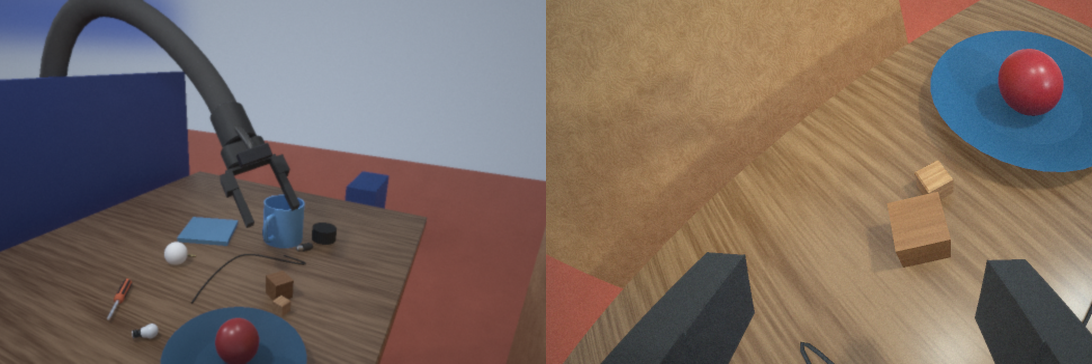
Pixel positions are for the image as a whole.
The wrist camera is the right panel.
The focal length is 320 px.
[request] With depth held fixed, what translation aligns the gripper with the ball near (1031, 82)? Tell me briefly.
[reply] Shift it 122 millimeters right and 82 millimeters up.
[request] With depth held fixed, what translation aligns the gripper with the plate near (1018, 136)? Tell me briefly.
[reply] Shift it 125 millimeters right and 38 millimeters up.
[request] In which direction and by how much should the end effector translate sideways to align with the block near (920, 230)? Tell me briefly.
[reply] 32 millimeters right, roughly.
[request] How far is the plate near (1018, 136) beyond where the jaws currently end, along the gripper axis? Tell me briefly.
[reply] Looks like 162 millimeters.
[request] Please estimate how far the ball near (1031, 82) lies ahead of the gripper tips along its pointing axis. Tell me briefly.
[reply] Looks like 139 millimeters.
